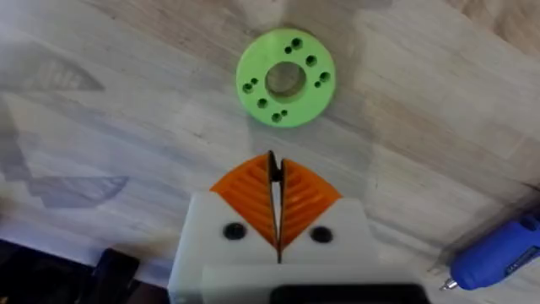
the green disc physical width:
3.4 inches
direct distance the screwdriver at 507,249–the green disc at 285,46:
13.5 inches
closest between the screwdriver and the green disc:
The green disc
